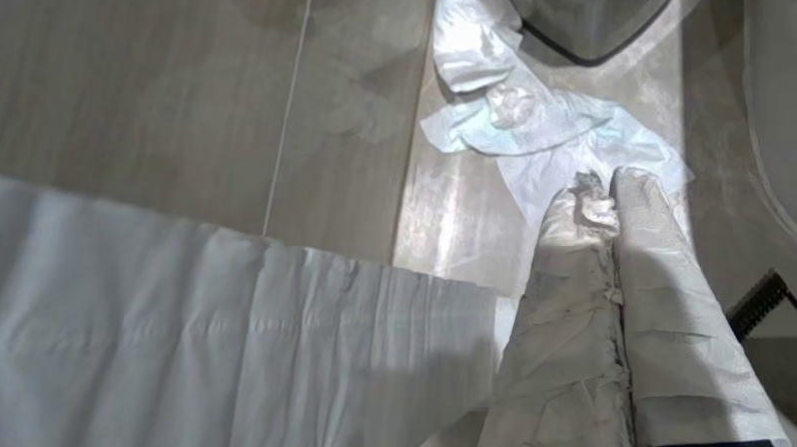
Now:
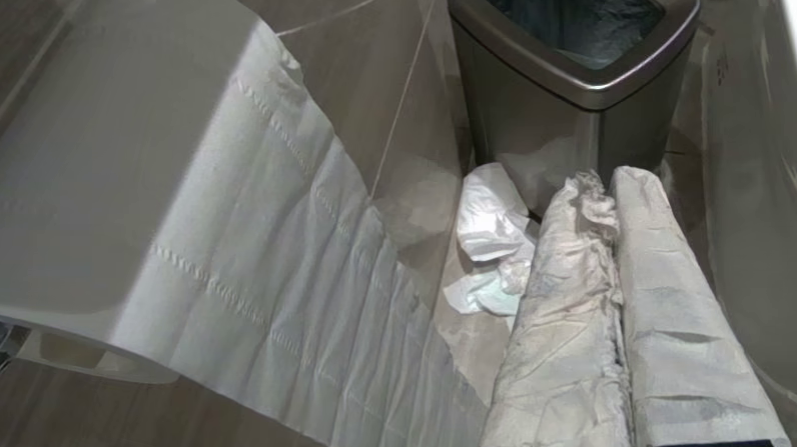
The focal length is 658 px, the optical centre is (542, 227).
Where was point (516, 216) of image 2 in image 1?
[505, 31]
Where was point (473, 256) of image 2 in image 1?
[453, 85]
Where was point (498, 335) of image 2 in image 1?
[487, 178]
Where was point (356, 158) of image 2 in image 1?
out of view
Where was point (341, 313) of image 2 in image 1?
[185, 439]
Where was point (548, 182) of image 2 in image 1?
out of view
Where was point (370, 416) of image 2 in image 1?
out of view
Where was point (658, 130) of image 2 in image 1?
out of view
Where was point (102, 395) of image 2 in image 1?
out of view
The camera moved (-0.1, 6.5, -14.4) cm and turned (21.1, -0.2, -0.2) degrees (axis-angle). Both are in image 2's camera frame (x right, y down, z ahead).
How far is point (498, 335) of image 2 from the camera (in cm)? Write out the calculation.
Match in image 1: (487, 178)
Lens distortion: small
With the camera's turn undone = (487, 178) rotated by (-21.1, 0.2, 0.2) degrees = (487, 426)
Shift in y = 426 - 335 = 91 px
Pixels from centre = 426 - 227 = 199 px
Depth = (focal length · move down - pixels from centre · move ahead) / shift = (658 · 6.5 - 199 · (-14.4)) / 91 = (4277 - (-2865.6)) / 91 = 7142.6 / 91 = 78.5 cm
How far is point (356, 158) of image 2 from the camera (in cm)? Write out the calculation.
Match in image 1: out of view, so can't triangulate
Depth by eye ≈ 51.9 cm
